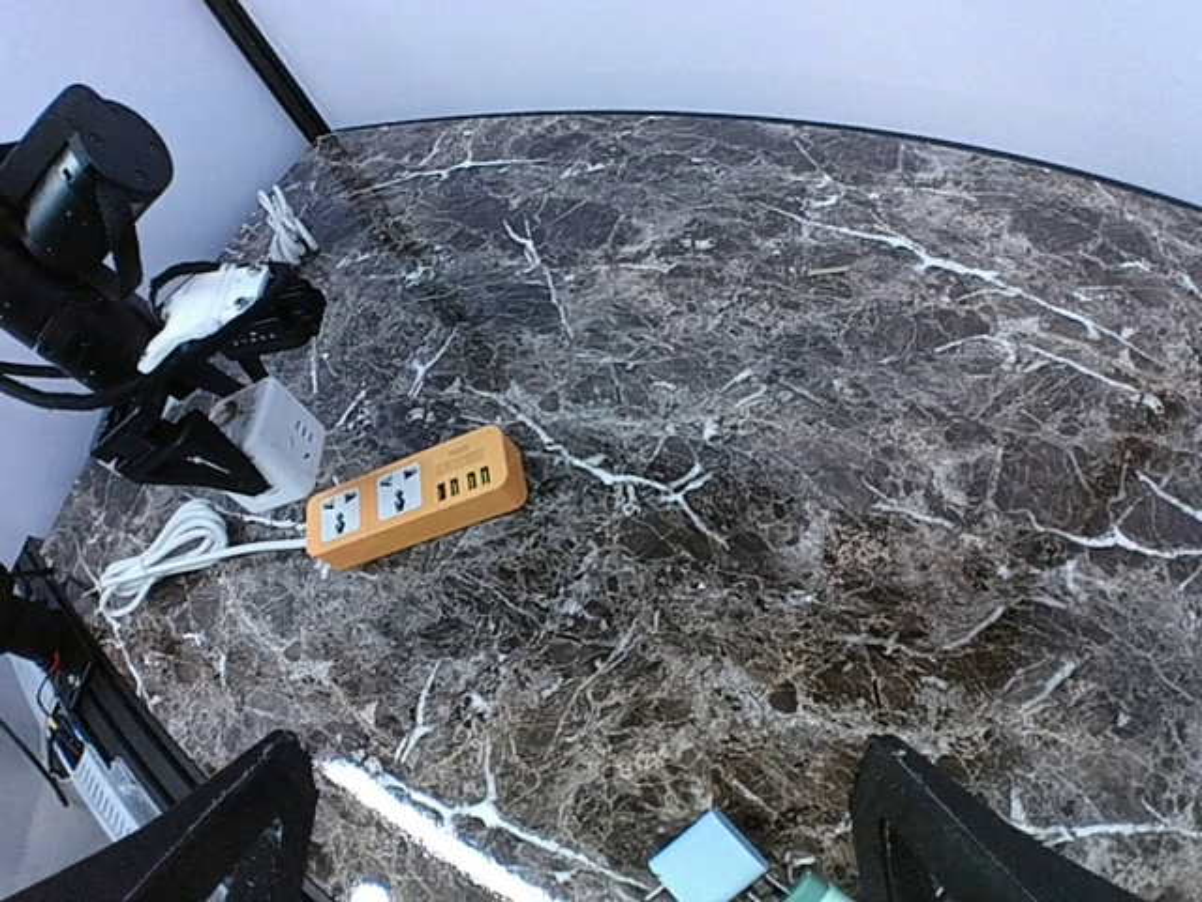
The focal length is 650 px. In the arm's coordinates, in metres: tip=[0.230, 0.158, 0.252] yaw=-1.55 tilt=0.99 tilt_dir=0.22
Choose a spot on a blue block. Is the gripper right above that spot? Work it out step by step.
Blue block: pixel (710, 863)
Where the gripper would land: (730, 777)
Error right in the image: about -0.008 m
Error up in the image: about -0.043 m
Image right, in the arm's axes = (cos(yaw), sin(yaw)) = (cos(-1.55), sin(-1.55)) = (0.021, -1.000)
Image up, in the arm's axes = (-sin(yaw), cos(yaw)) = (1.000, 0.021)
Move = error right * image right + error up * image up = -0.008 * (0.021, -1.000) + (-0.043) * (1.000, 0.021) = (-0.043, 0.007) m
Target = tip + move = (0.230, 0.158) + (-0.043, 0.007) = (0.187, 0.165) m
Distance to move = sqrt((-0.043)^2 + 0.007^2) = 0.044 m
Lined up (within 0.02 m)? 0.044 >= 0.02, so no
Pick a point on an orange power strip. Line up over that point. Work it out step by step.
Orange power strip: pixel (464, 480)
Where the gripper would land: (730, 777)
Error right in the image: about -0.146 m
Error up in the image: about 0.181 m
Image right, in the arm's axes = (cos(yaw), sin(yaw)) = (cos(-1.55), sin(-1.55)) = (0.021, -1.000)
Image up, in the arm's axes = (-sin(yaw), cos(yaw)) = (1.000, 0.021)
Move = error right * image right + error up * image up = -0.146 * (0.021, -1.000) + 0.181 * (1.000, 0.021) = (0.178, 0.150) m
Target = tip + move = (0.230, 0.158) + (0.178, 0.150) = (0.408, 0.308) m
Distance to move = sqrt(0.178^2 + 0.150^2) = 0.233 m
Lined up to begin with (within 0.02 m)? 0.233 >= 0.02, so no
